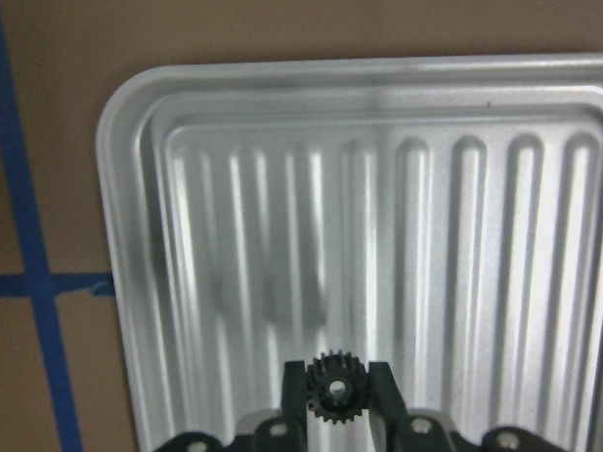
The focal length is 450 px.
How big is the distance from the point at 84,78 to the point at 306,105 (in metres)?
0.080

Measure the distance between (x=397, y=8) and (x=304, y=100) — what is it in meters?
0.044

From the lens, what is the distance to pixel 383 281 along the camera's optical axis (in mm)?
177

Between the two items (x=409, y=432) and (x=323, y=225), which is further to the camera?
(x=323, y=225)

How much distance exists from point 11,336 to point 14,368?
1.5 cm

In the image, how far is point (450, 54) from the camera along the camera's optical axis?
0.159m

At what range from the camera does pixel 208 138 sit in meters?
0.166

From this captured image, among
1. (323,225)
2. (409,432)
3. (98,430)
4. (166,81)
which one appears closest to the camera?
(409,432)

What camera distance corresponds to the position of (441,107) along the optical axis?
162 millimetres

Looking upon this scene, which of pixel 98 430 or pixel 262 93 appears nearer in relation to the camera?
pixel 262 93

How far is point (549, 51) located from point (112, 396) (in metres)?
0.216

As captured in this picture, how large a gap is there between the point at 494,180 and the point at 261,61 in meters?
0.095

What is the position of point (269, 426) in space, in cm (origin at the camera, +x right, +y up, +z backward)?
(-0.8, -5.0, -11.2)

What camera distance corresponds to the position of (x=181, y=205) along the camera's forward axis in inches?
6.75

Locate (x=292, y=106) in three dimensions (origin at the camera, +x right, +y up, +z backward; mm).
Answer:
(-3, 43, -163)

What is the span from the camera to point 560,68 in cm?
15.1

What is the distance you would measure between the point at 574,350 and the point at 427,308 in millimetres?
64

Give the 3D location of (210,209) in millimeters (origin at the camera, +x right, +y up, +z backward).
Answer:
(-34, 6, -172)

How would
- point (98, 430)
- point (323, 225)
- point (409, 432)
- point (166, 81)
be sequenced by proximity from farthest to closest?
point (98, 430) → point (323, 225) → point (166, 81) → point (409, 432)

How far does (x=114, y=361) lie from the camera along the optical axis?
0.188 meters

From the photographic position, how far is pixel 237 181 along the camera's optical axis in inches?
6.66

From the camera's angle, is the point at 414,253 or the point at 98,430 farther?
the point at 98,430

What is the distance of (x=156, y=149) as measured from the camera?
6.54 inches
